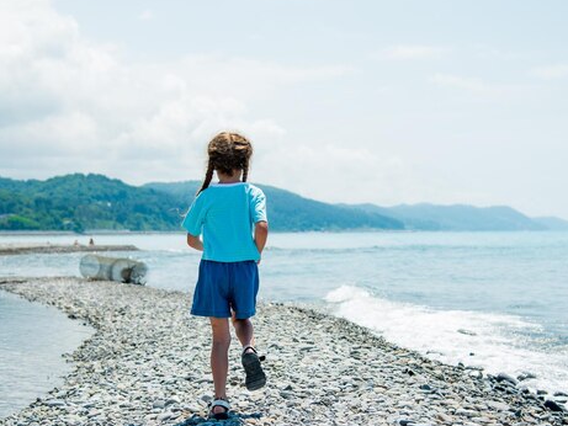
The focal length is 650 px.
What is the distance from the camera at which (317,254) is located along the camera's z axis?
75125 mm

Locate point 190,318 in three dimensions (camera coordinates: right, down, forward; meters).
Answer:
(-2.46, 2.77, 16.96)

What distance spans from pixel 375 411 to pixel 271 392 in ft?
4.57

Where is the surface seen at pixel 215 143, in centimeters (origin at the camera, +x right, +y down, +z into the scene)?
(-72, -72, 680)

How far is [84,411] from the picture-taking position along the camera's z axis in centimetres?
773

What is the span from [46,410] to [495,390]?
6.12m

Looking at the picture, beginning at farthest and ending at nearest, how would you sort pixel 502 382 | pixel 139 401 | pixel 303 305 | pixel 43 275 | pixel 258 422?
pixel 43 275
pixel 303 305
pixel 502 382
pixel 139 401
pixel 258 422

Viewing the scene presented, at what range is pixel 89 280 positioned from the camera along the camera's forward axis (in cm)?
3256

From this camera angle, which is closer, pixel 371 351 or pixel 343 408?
pixel 343 408

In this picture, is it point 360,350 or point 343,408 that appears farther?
point 360,350

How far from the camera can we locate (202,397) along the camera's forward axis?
779cm

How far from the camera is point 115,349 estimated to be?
41.8 ft

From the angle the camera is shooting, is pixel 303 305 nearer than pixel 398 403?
No

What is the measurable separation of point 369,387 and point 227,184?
3.43 m

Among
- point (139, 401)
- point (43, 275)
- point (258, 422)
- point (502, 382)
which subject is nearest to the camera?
point (258, 422)

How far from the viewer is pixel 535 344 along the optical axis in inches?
605

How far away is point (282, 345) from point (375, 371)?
2679 mm

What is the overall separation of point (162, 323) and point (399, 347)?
20.5ft

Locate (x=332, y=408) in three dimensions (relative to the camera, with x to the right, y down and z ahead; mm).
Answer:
(540, 2203, 7347)

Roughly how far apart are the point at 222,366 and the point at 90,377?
4023 millimetres

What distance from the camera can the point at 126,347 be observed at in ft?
42.1

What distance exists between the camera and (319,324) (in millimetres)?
16483

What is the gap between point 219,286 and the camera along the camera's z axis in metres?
6.77
